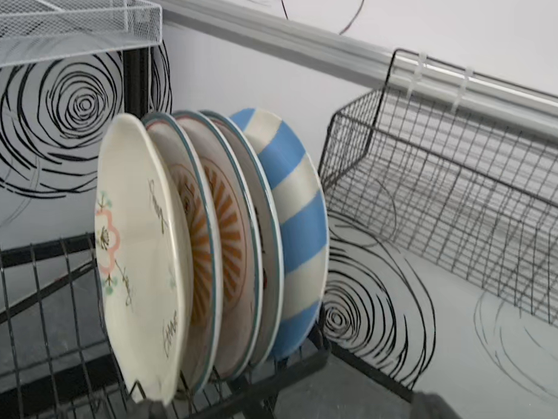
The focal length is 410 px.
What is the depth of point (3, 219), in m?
0.597
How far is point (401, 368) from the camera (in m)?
0.630
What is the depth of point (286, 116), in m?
0.603
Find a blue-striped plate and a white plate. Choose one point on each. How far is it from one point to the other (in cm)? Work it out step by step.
Blue-striped plate: at (283, 156), depth ≈ 30.7 cm
White plate: at (169, 138), depth ≈ 27.0 cm
Offset across the image ≈ 7.5 cm
Depth offset = 30.7 − 27.0 = 3.7 cm
Straight-line distance = √(offset across the image² + depth offset²) = √(7.5² + 3.7²) = 8.4 cm
